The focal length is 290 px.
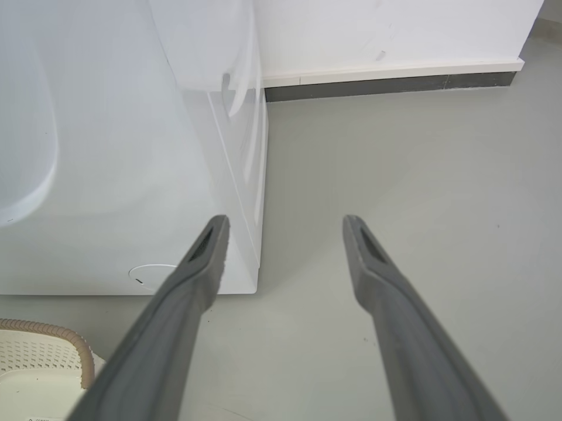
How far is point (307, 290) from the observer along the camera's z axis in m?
0.478

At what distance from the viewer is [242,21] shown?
1.464 ft

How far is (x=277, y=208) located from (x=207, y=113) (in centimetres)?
36.6

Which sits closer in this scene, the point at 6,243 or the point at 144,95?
the point at 144,95

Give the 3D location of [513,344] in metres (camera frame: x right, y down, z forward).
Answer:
(0.331, 0.191, 0.398)

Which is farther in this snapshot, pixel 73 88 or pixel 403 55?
pixel 403 55

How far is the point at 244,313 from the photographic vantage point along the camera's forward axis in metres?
0.465

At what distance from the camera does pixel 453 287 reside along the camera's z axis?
1.499 feet

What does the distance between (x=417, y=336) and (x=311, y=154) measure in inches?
25.26

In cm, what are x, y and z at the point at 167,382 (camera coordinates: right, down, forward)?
(-2.4, 3.7, 6.1)

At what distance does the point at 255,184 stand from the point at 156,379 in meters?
0.433

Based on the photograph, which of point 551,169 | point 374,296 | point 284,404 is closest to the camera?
point 374,296

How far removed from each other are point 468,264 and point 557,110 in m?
0.558

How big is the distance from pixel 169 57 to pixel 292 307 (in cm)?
39.3

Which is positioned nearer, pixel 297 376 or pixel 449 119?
pixel 297 376

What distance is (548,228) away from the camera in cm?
50.1

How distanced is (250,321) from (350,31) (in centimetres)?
68.8

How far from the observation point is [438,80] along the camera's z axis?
76.3 centimetres

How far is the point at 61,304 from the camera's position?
0.487 meters

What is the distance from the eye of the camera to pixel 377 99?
792mm

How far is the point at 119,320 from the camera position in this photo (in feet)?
1.537

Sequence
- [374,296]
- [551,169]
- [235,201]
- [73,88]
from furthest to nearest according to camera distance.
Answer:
[551,169], [235,201], [73,88], [374,296]

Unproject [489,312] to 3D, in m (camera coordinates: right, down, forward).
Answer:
(0.314, 0.155, 0.428)
